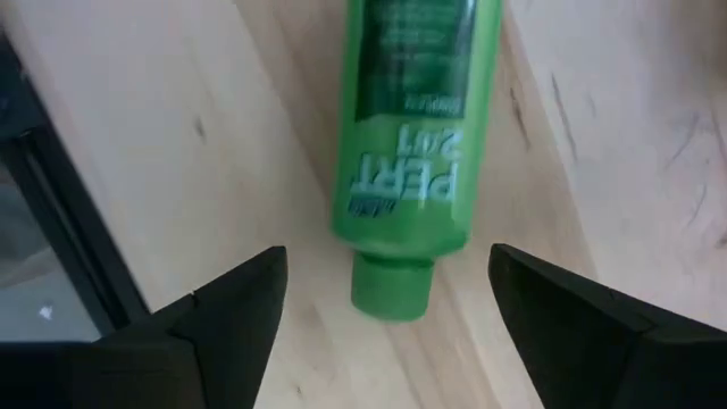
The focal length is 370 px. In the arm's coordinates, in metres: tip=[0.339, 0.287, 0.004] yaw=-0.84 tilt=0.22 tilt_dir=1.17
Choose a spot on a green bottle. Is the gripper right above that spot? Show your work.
Green bottle: pixel (423, 41)
Where the gripper would land: (397, 266)
Error right in the picture ≈ 0.005 m
Error up in the picture ≈ 0.058 m
Picture right, in the arm's axes = (cos(yaw), sin(yaw)) = (cos(-0.84), sin(-0.84)) = (0.667, -0.745)
Picture up, in the arm's axes = (-sin(yaw), cos(yaw)) = (0.745, 0.667)
Move = error right × picture right + error up × picture up = 0.005 × (0.667, -0.745) + 0.058 × (0.745, 0.667) = (0.047, 0.035) m
Target = tip + move = (0.339, 0.287) + (0.047, 0.035) = (0.386, 0.322) m
Length of the move = √(0.047² + 0.035²) = 0.059 m
Lined up (within 0.02 m)? 0.059 ≥ 0.02, so no
